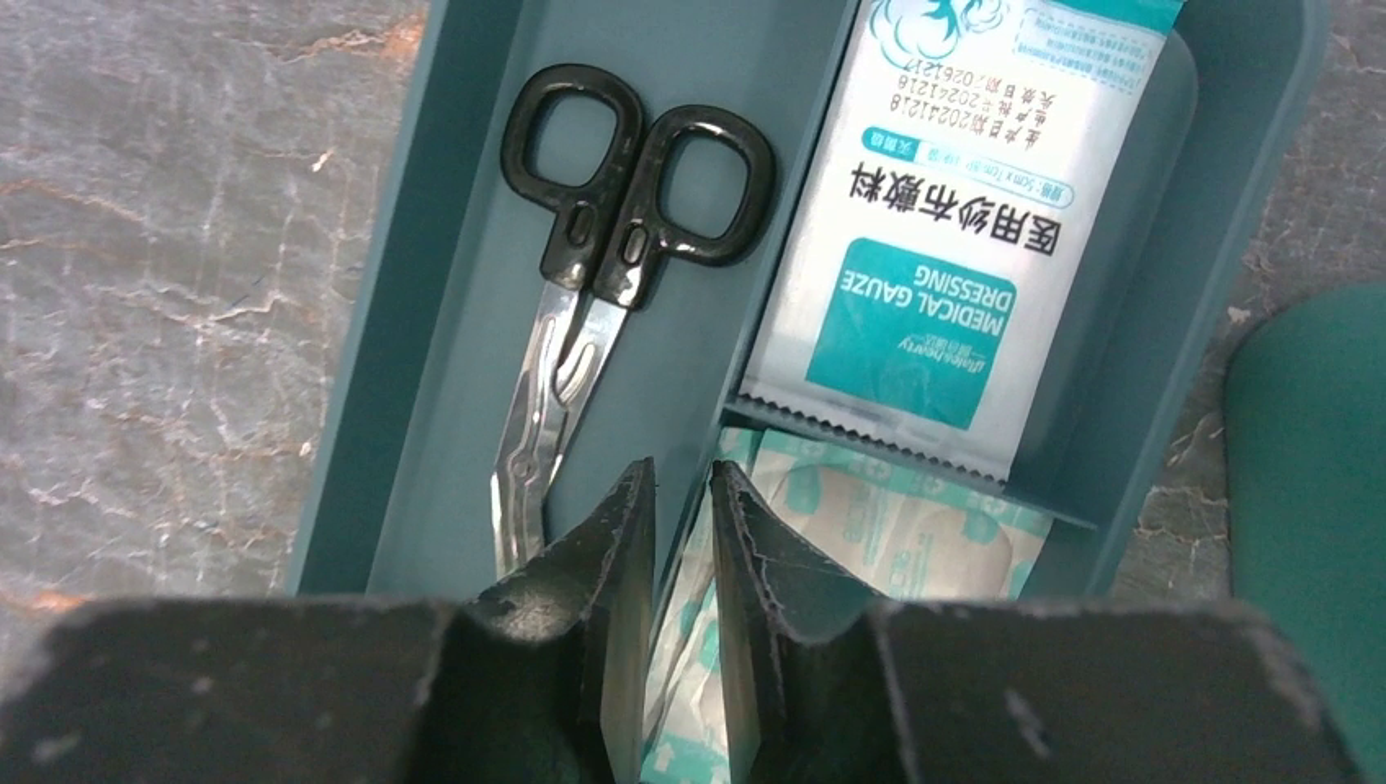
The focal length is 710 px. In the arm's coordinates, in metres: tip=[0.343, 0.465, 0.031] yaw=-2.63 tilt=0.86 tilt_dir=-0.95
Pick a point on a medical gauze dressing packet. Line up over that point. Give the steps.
Medical gauze dressing packet: pixel (989, 85)
Where the gripper would land: (690, 463)
Offset right in the image ≈ 0.061 m
Offset up in the image ≈ 0.078 m
Image right, in the arm's axes = (cos(yaw), sin(yaw)) = (cos(-2.63), sin(-2.63)) = (-0.872, -0.490)
Image up, in the arm's axes = (-sin(yaw), cos(yaw)) = (0.490, -0.872)
Move = offset right × image right + offset up × image up = 0.061 × (-0.872, -0.490) + 0.078 × (0.490, -0.872) = (-0.015, -0.098) m
Goal = tip + move = (0.343, 0.465) + (-0.015, -0.098) = (0.328, 0.367) m
Length of the move = √((-0.015)² + (-0.098)²) = 0.099 m
Lined up to begin with (within 0.02 m)? 0.099 ≥ 0.02, so no
